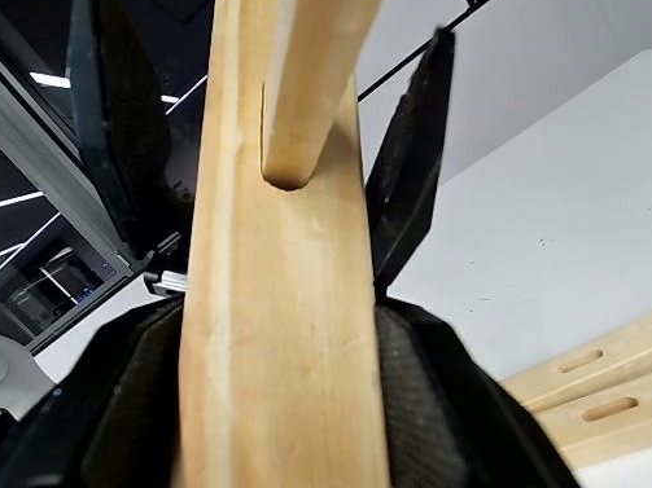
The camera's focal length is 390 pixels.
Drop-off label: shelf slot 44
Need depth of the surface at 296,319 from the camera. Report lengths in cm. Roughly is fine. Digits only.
7
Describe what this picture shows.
A gripper with dark fingers is around a light wooden piece that has another wooden part joined to it, with a white surface and slotted wooden pieces behind.
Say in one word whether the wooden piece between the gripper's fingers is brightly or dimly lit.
Brightly
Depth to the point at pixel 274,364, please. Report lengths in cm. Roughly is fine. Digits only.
7
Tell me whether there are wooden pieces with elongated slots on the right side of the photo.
Yes, there are light wooden pieces with elongated slots at the lower right.
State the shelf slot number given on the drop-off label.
Shelf slot 44
